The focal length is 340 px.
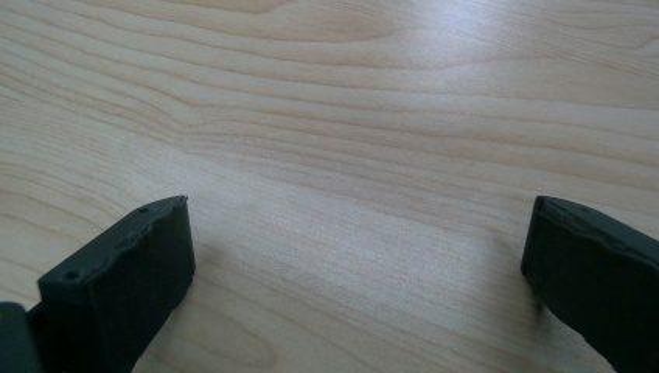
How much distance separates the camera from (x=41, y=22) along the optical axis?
0.469 ft

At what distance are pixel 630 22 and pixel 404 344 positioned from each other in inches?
6.32

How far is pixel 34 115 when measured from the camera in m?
0.120

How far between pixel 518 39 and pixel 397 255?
10.6 cm

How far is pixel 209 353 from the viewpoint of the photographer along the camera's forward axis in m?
0.086

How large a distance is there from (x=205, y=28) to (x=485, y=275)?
140mm

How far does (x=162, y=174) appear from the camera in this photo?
0.358ft

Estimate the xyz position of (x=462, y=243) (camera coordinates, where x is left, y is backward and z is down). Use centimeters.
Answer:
(-3.9, -9.8, 1.7)

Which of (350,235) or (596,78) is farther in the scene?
(596,78)

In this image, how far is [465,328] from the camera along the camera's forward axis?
88 millimetres

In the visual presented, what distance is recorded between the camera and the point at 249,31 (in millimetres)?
140

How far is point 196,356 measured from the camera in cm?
8.5

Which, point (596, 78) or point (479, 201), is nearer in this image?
point (479, 201)

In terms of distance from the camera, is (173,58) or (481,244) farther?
(173,58)

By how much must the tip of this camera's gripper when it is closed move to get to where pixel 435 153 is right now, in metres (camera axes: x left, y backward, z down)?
(-0.027, 0.000, -0.018)

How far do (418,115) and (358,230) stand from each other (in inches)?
1.91

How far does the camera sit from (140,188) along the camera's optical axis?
0.107m

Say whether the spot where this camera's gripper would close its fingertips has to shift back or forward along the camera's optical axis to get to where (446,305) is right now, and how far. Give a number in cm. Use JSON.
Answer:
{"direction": "back", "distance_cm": 2.2}

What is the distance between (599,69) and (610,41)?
1.8 cm

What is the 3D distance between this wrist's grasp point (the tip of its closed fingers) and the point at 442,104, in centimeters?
4.9

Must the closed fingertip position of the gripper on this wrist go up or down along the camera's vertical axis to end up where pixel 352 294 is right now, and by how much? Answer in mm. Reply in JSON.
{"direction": "down", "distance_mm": 23}

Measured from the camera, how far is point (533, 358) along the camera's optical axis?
85 millimetres

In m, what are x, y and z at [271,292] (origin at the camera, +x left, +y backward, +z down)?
(0.016, -0.092, 0.029)

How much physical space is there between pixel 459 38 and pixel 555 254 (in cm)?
9.9

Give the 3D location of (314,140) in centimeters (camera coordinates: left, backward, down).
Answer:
(0.5, -11.5, -1.5)
